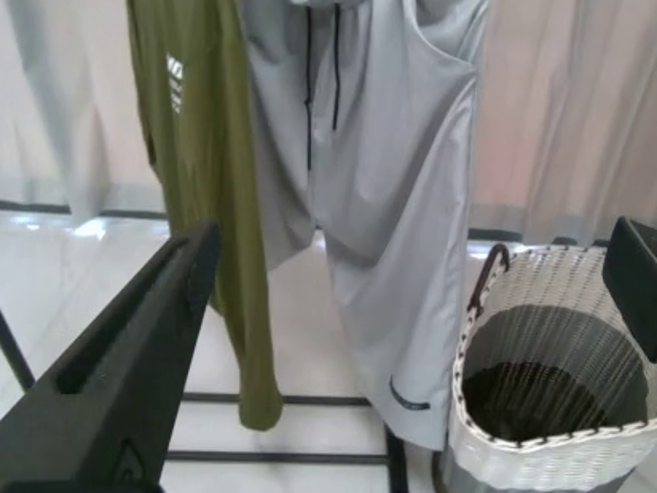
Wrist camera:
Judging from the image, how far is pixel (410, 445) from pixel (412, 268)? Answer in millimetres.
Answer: 609 mm
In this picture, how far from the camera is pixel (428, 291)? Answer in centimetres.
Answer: 63.9 cm
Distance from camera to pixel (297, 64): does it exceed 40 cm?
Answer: Yes
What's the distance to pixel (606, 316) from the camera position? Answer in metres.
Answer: 0.986 m
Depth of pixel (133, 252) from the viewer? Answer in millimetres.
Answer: 1586 mm
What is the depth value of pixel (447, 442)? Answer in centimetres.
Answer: 77.5 cm
